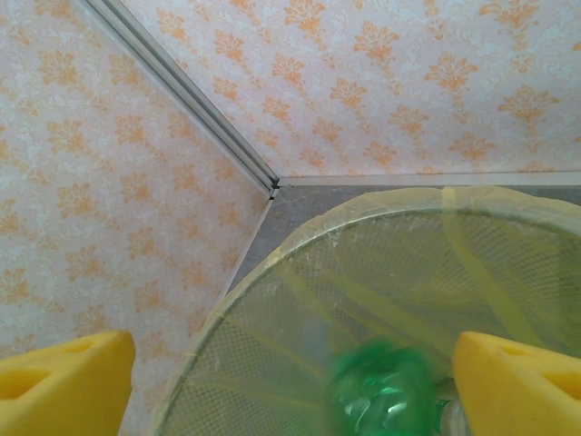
From the wrist camera view, how far is the bin near [272, 263] from the fingertips?
1) 30.5 centimetres
2) 47.9 centimetres
3) 19.4 centimetres
4) 12.4 centimetres
4) 12.4 centimetres
